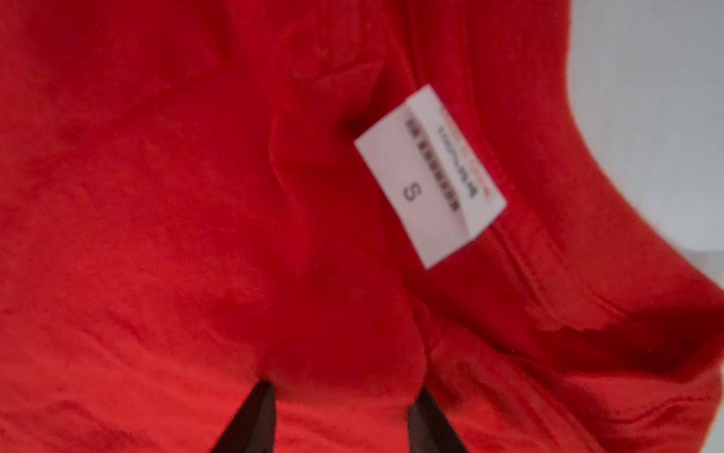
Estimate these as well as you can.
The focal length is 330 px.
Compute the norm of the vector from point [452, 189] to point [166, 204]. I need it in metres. approximately 0.066 meters
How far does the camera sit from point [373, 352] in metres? approximately 0.086 meters
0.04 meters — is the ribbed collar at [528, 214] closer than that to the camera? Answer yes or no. no
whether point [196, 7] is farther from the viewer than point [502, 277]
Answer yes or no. no
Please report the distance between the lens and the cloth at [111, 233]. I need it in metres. approximately 0.076 meters
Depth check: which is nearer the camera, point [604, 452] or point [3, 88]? point [3, 88]
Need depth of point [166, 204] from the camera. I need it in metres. approximately 0.075 meters
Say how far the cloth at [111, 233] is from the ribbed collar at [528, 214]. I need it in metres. approximately 0.100 meters
